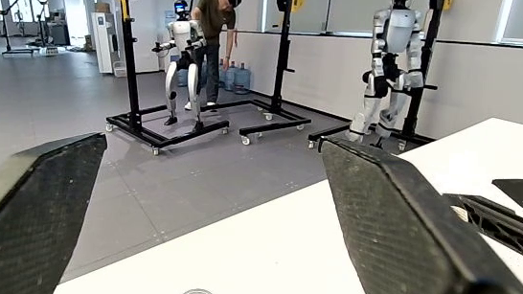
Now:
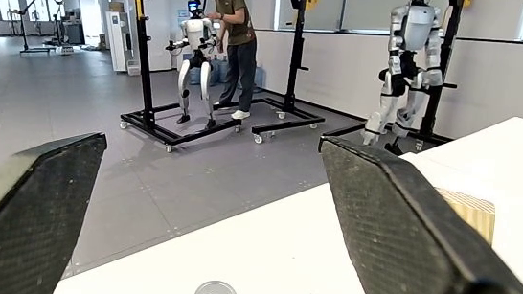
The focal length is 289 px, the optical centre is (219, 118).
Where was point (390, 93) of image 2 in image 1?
[373, 94]
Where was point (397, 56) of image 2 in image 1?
[380, 58]
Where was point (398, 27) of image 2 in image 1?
[381, 30]
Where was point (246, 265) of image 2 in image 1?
[229, 272]
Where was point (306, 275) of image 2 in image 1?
[289, 280]
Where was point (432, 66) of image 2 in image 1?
[413, 68]
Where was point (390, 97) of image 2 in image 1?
[373, 98]
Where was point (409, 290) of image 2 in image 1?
on the gripper
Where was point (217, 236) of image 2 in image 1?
[201, 242]
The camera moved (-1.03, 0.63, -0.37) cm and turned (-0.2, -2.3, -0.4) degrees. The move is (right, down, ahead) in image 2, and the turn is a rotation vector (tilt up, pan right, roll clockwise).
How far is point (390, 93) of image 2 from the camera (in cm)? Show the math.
In image 1: (373, 94)
Lens distortion: small
Corrected for the turn = (373, 94) rotated by (0.2, 2.3, 0.4) degrees = (388, 94)
Disparity in x = 388 - 390 = -2 px, too small to triangulate
Depth ~ 189.3 cm
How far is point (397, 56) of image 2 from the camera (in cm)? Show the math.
In image 1: (380, 58)
Lens distortion: small
Corrected for the turn = (380, 58) rotated by (0.2, 2.3, 0.4) degrees = (396, 57)
Disparity in x = 396 - 397 = -1 px, too small to triangulate
Depth ~ 180.1 cm
